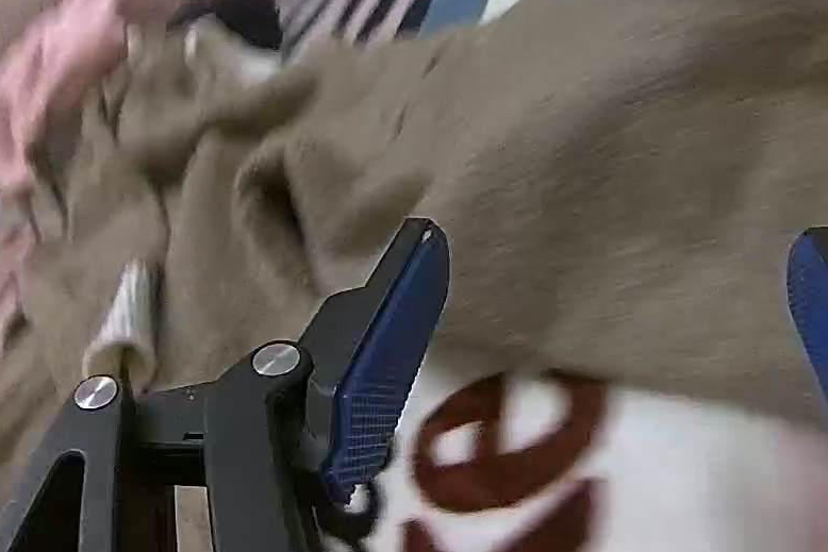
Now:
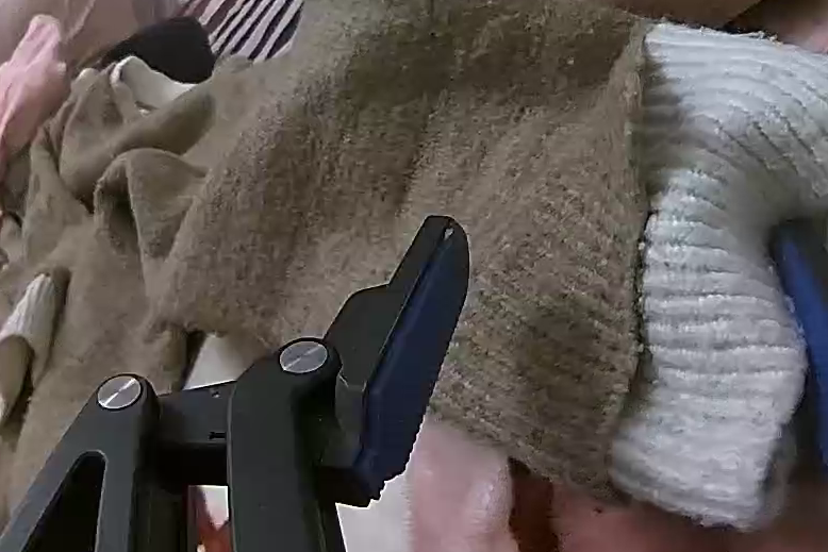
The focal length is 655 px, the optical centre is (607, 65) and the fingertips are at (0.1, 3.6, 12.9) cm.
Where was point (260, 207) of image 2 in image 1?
[543, 207]
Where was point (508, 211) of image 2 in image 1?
out of view
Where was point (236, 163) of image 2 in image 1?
[515, 155]
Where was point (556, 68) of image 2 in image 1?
out of view
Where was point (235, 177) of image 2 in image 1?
[513, 171]
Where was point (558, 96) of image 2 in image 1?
out of view
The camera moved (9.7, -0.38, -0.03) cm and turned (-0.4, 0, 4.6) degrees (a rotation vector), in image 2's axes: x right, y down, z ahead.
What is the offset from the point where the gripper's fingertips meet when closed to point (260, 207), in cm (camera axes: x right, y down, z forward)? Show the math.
In image 1: (543, 207)
Lens distortion: too large to triangulate
Depth by eye ≈ 19.1 cm
Right of the camera ≈ -11.5 cm
Down from the camera ≈ 4.7 cm
Offset = (right, down, depth) - fingertips = (-11.5, 4.7, 19.1) - (0.1, 3.6, 12.9) = (-11.6, 1.1, 6.2) cm
Between the fingers? no
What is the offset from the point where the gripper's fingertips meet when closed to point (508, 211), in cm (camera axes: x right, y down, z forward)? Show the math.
In image 1: out of view, so can't triangulate
Depth by eye ≈ 14.4 cm
Right of the camera = (x - centre x) * depth / focal length = (508 - 607) * 14.4 / 655 = -2.2 cm
Down from the camera = (y - centre y) * depth / focal length = (211 - 65) * 14.4 / 655 = 3.2 cm
Offset = (right, down, depth) - fingertips = (-2.2, 3.2, 14.4) - (0.1, 3.6, 12.9) = (-2.3, -0.4, 1.5) cm
Between the fingers? no
